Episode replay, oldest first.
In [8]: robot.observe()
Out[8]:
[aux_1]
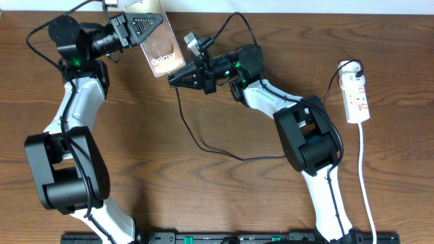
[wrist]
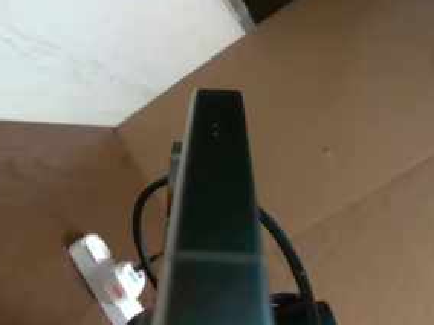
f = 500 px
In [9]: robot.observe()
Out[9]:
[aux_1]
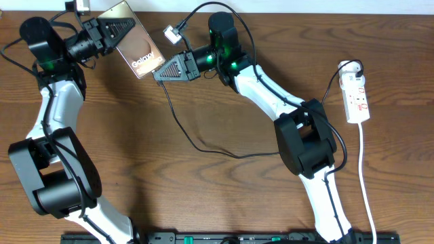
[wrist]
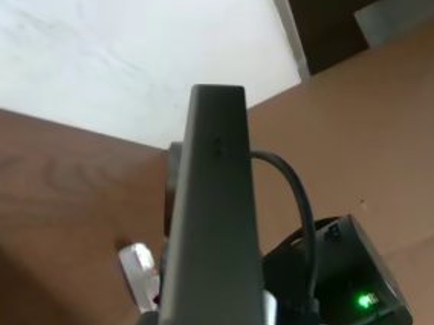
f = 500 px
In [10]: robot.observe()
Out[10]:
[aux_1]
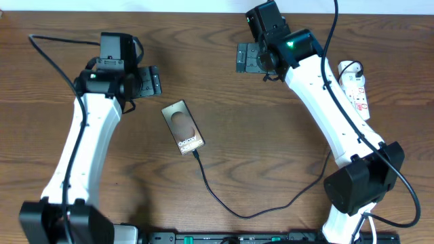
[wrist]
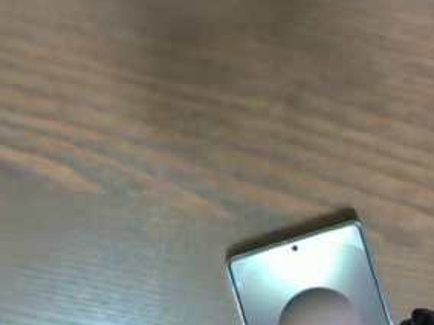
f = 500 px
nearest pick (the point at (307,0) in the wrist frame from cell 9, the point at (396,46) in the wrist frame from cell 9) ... point at (307,0) in the wrist frame from cell 9
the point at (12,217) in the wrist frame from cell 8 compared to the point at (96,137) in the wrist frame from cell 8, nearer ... point at (12,217) in the wrist frame from cell 8
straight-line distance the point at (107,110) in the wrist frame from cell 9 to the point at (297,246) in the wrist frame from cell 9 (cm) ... 56.0
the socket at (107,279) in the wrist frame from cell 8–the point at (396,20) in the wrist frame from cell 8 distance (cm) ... 71.0
